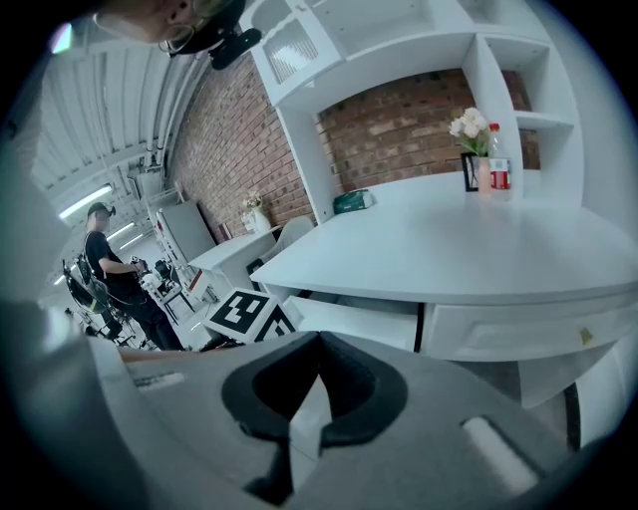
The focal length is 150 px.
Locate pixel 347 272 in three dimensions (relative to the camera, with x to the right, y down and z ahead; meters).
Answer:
(0.041, 0.029, 0.244)

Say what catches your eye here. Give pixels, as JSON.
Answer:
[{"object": "white desk", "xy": [479, 249]}]

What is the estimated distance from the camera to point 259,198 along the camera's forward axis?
1037 mm

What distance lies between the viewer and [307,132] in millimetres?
563

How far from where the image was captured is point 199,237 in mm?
1817

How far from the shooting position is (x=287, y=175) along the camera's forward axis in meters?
0.927

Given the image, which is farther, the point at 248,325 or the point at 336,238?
the point at 336,238

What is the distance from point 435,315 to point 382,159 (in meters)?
0.723

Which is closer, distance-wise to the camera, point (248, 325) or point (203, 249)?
point (248, 325)

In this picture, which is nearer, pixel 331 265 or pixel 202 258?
pixel 331 265

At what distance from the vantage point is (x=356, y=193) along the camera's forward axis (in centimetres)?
61.7

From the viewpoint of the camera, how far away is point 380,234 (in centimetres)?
33.4

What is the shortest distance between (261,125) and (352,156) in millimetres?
686

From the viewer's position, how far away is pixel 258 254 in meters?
1.006

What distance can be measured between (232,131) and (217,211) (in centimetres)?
102.0

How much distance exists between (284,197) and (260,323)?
105.0 cm

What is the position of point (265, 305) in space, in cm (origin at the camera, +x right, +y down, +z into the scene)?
(-6.0, 5.4, 15.0)

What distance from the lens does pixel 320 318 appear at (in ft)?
1.312
